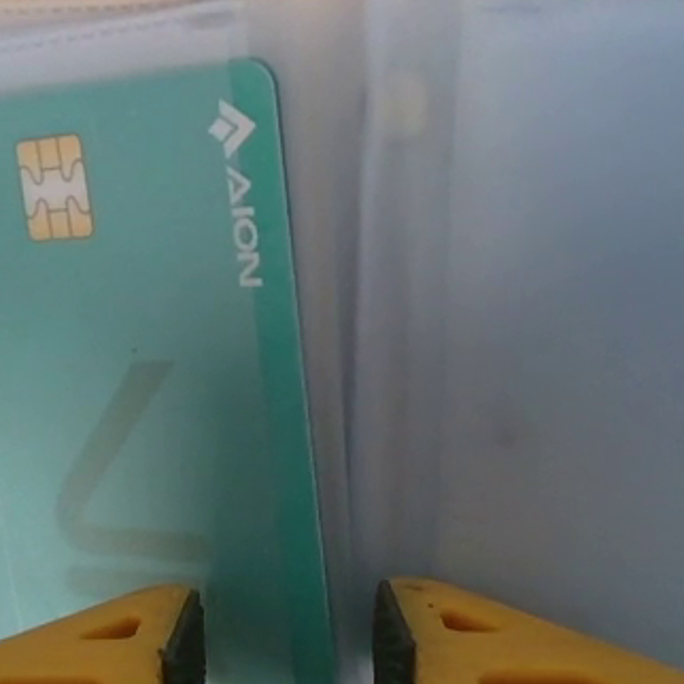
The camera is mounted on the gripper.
Input: Is the pixel column number of the card holder at (665,340) lower than that of the image's centre column?
Output: No
Input: If air were blown at the card holder at (665,340) from the outside inward toward the photo's middle, which way would the card holder at (665,340) be pushed, left or right?
Output: Left
